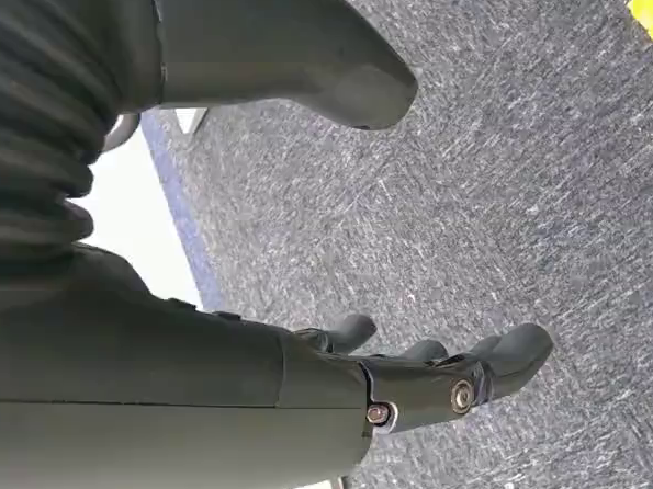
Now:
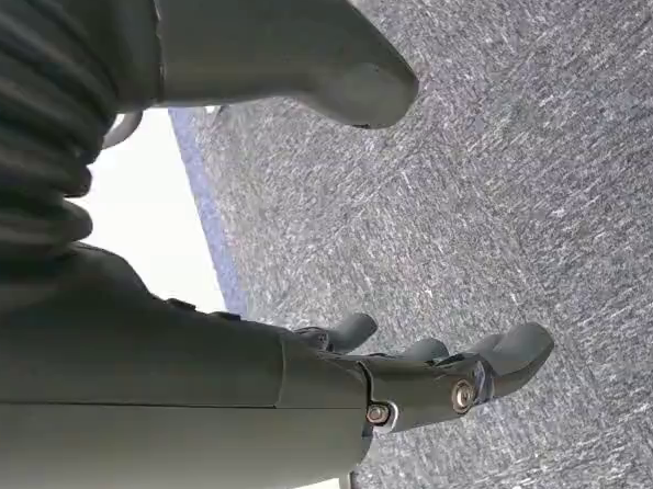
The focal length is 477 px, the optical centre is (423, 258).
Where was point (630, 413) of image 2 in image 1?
[613, 401]
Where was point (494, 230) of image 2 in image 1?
[472, 232]
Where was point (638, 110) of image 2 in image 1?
[601, 107]
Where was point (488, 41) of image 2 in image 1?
[456, 49]
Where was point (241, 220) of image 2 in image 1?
[222, 238]
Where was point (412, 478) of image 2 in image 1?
[405, 484]
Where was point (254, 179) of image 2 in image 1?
[233, 196]
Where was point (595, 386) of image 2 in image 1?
[578, 377]
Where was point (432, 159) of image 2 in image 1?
[408, 166]
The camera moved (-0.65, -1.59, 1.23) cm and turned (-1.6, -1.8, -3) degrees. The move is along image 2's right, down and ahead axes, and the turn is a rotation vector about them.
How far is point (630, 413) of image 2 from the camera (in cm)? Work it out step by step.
Match in image 1: (613, 401)
Lens distortion: small
Corrected for the turn = (613, 401) rotated by (1.6, 1.8, 3) degrees = (621, 398)
Parallax in y = 398 - 413 = -15 px
Pixels from centre = 398 - 258 = 140 px
Depth = (focal length × move down - pixels from centre × move ahead) / parallax = (477 × (-1.59) - 140 × 1.23) / (-15) = (-758.43 - 172.2) / (-15) = -930.63 / (-15) = 62.0 cm
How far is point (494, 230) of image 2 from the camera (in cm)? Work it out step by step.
Match in image 1: (472, 232)
Lens distortion: small
Corrected for the turn = (472, 232) rotated by (1.6, 1.8, 3) degrees = (489, 222)
Parallax in y = 222 - 230 = -8 px, too small to triangulate
Depth ≈ 73.7 cm
